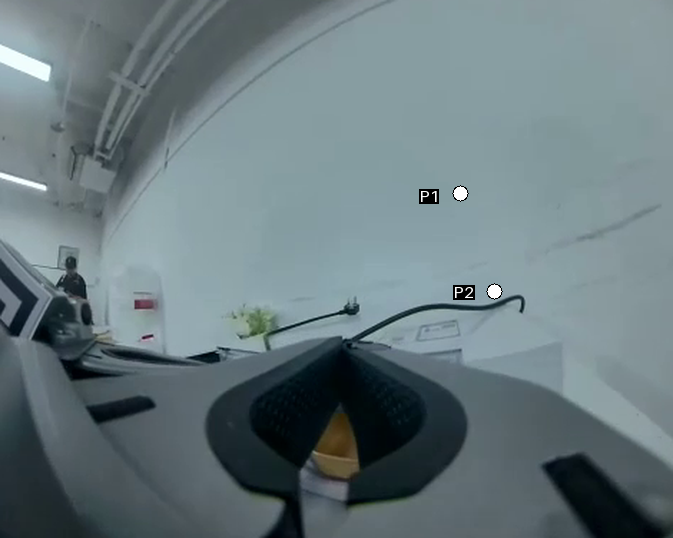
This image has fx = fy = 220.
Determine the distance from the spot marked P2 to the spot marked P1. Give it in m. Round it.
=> My estimate is 0.25 meters.
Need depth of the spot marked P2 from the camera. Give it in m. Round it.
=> The depth is 0.44 meters.
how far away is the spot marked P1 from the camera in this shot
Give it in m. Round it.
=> I'd estimate 0.48 meters.
